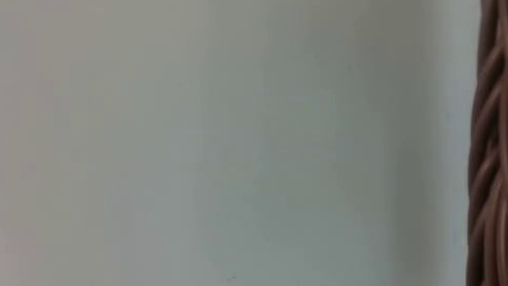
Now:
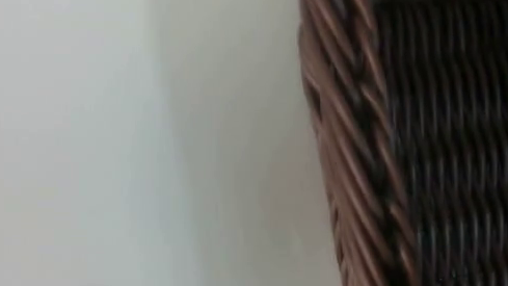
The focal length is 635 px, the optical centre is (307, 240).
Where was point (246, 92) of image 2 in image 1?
out of view
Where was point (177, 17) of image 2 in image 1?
out of view
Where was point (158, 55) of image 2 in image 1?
out of view
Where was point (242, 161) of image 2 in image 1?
out of view
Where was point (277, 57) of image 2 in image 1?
out of view
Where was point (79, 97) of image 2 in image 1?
out of view
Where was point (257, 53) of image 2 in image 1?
out of view
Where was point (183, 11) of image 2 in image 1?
out of view
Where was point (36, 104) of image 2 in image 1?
out of view
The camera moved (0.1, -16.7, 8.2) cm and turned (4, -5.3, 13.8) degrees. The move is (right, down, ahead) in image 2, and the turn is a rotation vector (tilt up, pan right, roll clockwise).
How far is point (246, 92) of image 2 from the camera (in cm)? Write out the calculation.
Match in image 1: out of view, so can't triangulate
Depth by eye ≈ 22.1 cm
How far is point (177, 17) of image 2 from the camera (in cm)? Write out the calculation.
Match in image 1: out of view, so can't triangulate
Depth by eye ≈ 21.4 cm
